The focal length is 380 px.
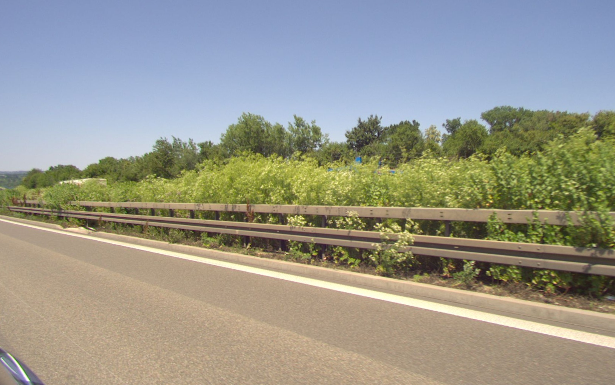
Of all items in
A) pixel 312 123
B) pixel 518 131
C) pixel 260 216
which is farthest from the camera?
pixel 312 123

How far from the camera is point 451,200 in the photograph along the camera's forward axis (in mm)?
6149

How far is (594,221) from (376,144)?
35306mm

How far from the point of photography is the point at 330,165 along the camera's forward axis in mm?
8451

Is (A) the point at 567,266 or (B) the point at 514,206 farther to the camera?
(B) the point at 514,206

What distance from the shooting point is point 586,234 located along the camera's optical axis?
461cm

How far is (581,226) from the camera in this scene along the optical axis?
14.5 ft

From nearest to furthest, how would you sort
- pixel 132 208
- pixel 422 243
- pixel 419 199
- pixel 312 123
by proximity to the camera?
pixel 422 243 → pixel 419 199 → pixel 132 208 → pixel 312 123

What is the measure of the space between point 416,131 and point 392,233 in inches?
1159

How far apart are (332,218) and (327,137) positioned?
40842mm

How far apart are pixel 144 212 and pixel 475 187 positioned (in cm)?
1206

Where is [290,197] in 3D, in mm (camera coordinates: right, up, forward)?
(-377, -107, 8783)

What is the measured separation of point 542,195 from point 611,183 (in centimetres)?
78

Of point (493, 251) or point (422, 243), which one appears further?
point (422, 243)

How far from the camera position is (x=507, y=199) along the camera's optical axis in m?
5.33

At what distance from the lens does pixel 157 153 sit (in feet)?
229

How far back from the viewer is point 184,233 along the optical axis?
11.4 meters

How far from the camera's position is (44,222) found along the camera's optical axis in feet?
67.0

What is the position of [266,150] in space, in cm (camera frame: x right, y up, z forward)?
(-539, 541, 5060)

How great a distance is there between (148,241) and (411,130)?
29.2 metres

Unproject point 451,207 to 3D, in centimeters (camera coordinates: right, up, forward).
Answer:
(223, -23, 577)

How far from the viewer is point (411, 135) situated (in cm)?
3543

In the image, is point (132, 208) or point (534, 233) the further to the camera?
point (132, 208)
